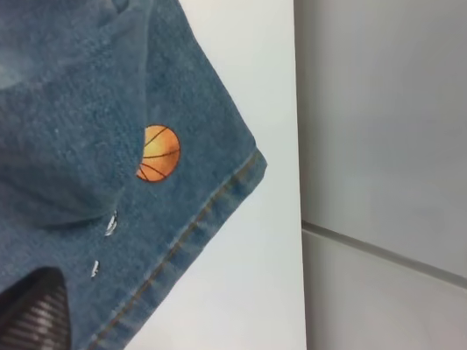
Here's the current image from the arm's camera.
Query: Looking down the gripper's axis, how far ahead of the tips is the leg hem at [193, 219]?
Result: 5.0 in
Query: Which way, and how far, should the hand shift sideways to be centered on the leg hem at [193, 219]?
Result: left by 1.3 in
